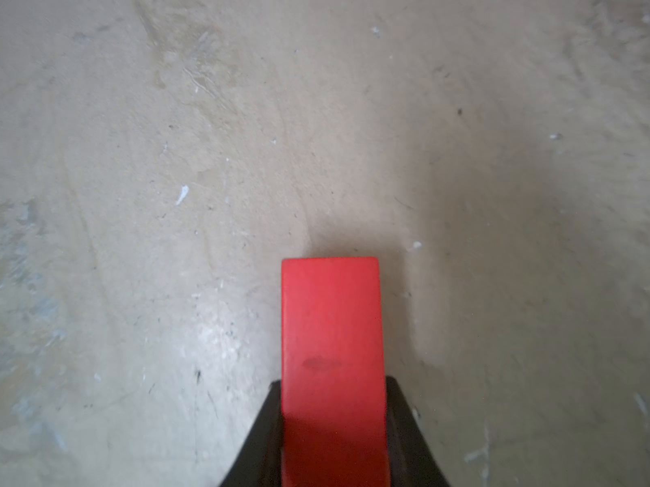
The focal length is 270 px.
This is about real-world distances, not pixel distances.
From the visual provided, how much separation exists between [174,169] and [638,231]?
20.2 cm

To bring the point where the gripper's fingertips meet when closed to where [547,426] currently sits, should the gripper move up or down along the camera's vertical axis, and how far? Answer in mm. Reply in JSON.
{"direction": "down", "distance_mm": 17}

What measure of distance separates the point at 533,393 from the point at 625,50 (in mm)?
150

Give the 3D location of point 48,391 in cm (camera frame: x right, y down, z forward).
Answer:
(-11.3, 5.7, 11.3)

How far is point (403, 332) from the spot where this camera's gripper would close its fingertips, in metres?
0.040

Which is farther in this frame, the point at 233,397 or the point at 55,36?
the point at 55,36

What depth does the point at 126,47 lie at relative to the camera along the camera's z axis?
13.0 centimetres

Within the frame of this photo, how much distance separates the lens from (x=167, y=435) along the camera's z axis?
0.111 m

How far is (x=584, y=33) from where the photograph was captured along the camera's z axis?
0.126m

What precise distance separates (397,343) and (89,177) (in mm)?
150

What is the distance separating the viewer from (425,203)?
11.9 cm

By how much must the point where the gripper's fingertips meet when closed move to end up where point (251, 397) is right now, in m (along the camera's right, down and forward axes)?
(-0.029, 0.008, 0.017)

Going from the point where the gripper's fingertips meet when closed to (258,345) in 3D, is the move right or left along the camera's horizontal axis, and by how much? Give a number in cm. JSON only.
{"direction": "left", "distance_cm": 2.7}

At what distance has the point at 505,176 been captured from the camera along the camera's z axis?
4.70 inches

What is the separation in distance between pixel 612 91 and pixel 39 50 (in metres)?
0.267

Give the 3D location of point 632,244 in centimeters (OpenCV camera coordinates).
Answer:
(13.0, 0.1, 11.5)

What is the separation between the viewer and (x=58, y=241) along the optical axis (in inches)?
4.74

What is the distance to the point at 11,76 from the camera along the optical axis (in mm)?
130

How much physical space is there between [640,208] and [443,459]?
129 millimetres

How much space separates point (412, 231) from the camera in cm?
11.7

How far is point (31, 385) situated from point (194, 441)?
7.1cm

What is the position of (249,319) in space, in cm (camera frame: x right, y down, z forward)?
(-3.1, 3.0, 11.5)

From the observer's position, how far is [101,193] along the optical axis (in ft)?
0.402
